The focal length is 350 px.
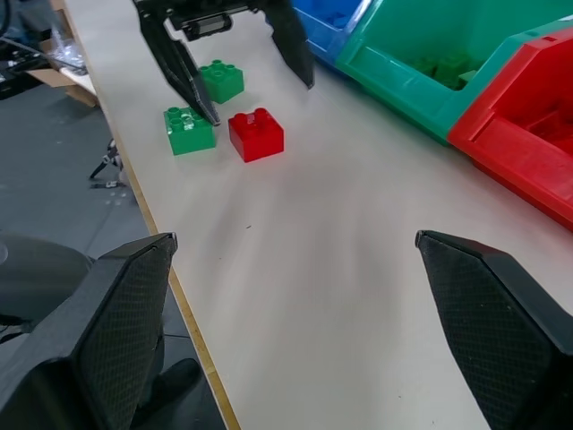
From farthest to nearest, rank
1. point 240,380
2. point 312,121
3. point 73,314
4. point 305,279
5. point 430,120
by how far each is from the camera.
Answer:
point 312,121
point 430,120
point 305,279
point 240,380
point 73,314

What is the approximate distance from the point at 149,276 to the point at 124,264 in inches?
0.40

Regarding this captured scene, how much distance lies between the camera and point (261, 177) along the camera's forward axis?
248 millimetres

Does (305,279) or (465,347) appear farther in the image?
(305,279)

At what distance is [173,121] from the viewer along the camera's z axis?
257 mm

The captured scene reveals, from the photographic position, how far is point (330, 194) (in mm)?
235

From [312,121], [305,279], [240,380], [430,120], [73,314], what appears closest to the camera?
[73,314]

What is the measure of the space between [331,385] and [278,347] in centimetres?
2.9

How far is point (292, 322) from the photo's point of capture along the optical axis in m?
0.176

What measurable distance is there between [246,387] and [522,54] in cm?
24.0

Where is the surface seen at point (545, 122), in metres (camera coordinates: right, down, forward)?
(0.164, -0.055, 0.217)

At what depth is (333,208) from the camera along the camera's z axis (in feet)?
0.745

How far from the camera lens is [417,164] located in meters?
0.251

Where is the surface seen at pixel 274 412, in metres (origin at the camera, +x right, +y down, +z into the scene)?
(-0.003, 0.085, 0.149)

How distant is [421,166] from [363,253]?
8.9 centimetres

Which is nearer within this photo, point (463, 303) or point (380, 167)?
point (463, 303)

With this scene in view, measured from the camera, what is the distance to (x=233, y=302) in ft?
0.603

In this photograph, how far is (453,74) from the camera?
1.026 ft

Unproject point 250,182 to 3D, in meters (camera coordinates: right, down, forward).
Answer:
(-0.021, -0.021, 0.246)

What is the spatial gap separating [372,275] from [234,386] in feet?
0.297

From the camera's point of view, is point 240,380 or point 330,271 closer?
point 240,380

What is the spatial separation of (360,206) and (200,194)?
10.5cm

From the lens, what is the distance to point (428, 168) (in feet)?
0.811
